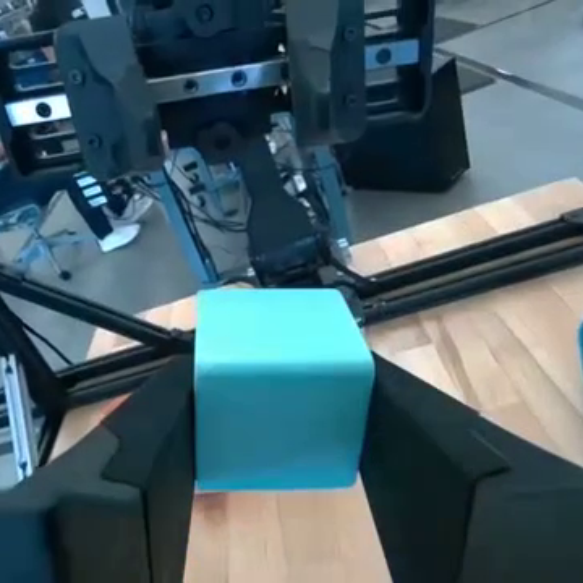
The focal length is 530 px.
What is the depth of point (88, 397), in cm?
68.7
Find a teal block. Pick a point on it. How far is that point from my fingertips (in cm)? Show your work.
Where the fingertips would meet: pixel (278, 376), depth: about 10.9 cm
Teal block: pixel (282, 353), depth: about 9.1 cm
Ahead = object depth - fingertip depth = 9.1 - 10.9 = -1.8 cm
Right of the fingertips: about -0.1 cm
Down from the fingertips: about -0.7 cm
Total distance = sqrt(ahead^2 + right^2 + down^2) = sqrt((-1.8)^2 + (-0.1)^2 + (-0.7)^2) = 1.9 cm
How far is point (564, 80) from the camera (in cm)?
299.1
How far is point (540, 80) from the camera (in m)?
3.11
